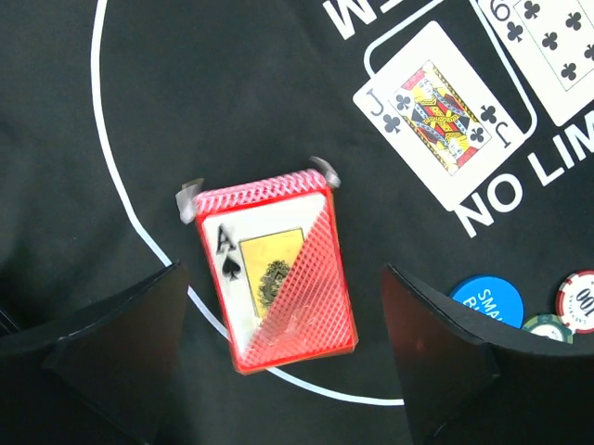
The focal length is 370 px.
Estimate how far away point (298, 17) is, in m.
0.19
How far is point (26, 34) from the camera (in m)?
0.18
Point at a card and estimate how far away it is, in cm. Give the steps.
Location: (430, 104)
Endpoints: (392, 58), (490, 173)
Size in pixels = √((490 - 392)² + (173 - 58)²) = 151 px
True size ≈ 8.7 cm
Depth = focal length · true size / size in pixels = 370 · 8.7 / 151 = 21.3 cm
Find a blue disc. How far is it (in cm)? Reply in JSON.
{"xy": [485, 294], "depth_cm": 21.8}
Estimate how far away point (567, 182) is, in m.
0.22
